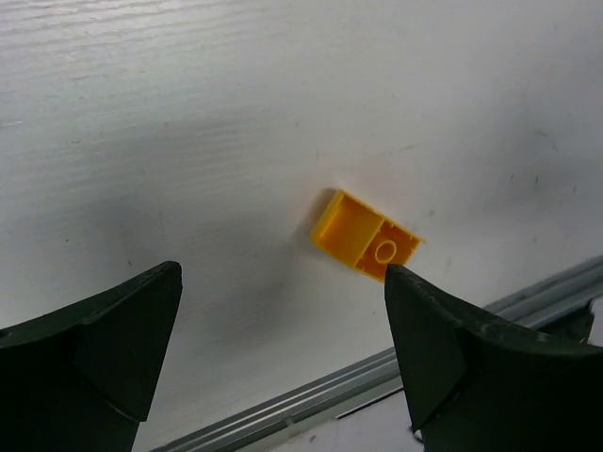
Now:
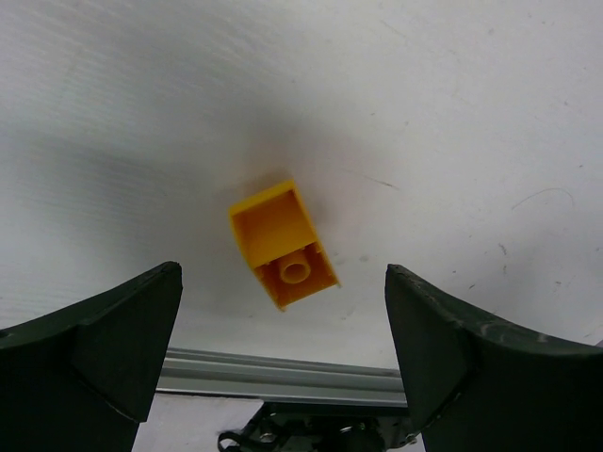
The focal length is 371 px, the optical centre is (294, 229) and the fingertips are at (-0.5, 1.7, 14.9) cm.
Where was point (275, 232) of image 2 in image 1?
[353, 231]
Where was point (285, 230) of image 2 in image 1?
[359, 225]
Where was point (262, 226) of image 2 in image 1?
[342, 233]
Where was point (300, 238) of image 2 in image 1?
[373, 224]
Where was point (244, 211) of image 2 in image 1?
[325, 233]
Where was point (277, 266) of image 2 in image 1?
[370, 254]
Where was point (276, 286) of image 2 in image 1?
[378, 270]
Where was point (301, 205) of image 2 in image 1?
[358, 201]
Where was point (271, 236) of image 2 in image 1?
[353, 236]
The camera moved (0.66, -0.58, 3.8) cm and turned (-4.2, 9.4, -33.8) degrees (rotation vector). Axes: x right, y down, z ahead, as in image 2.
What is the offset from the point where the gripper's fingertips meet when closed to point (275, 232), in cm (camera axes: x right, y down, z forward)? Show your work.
Match in image 1: (353, 231)
Lens distortion: small
Without the rotation = (353, 231) rotated by (4.2, -9.4, 33.8) degrees = (292, 220)
Shift in x = 292 - 275 = 17 px
Pixels from centre = 292 - 294 = -2 px
Depth = (focal length · move right - pixels from centre · move ahead) / shift = (371 · 0.66 - (-2) · 3.8) / 17 = (244.86 - (-7.6)) / 17 = 252.46 / 17 = 14.9 cm
Right of the camera = (x - centre x) · depth / focal length = (275 - 294) · 14.9 / 371 = -0.8 cm
Down from the camera = (y - centre y) · depth / focal length = (232 - 229) · 14.9 / 371 = 0.1 cm
From the fingertips = (right, down, depth) - fingertips = (-0.8, 0.1, 14.9) - (-0.5, 1.7, 14.9) = (-0.3, -1.6, 0.0) cm
Between the fingers? maybe
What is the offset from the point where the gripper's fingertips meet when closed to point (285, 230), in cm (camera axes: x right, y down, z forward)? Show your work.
Match in image 1: (359, 225)
Lens distortion: small
Without the rotation = (359, 225) rotated by (4.2, -9.4, 33.8) degrees = (300, 219)
Shift in x = 300 - 285 = 15 px
Pixels from centre = 300 - 294 = 6 px
Depth = (focal length · move right - pixels from centre · move ahead) / shift = (371 · 0.66 - 6 · 3.8) / 15 = (244.86 - 22.8) / 15 = 222.06 / 15 = 14.8 cm
Right of the camera = (x - centre x) · depth / focal length = (285 - 294) · 14.8 / 371 = -0.4 cm
Down from the camera = (y - centre y) · depth / focal length = (230 - 229) · 14.8 / 371 = 0.0 cm
From the fingertips = (right, down, depth) - fingertips = (-0.4, 0.0, 14.8) - (-0.5, 1.7, 14.9) = (0.1, -1.7, -0.1) cm
Between the fingers? maybe
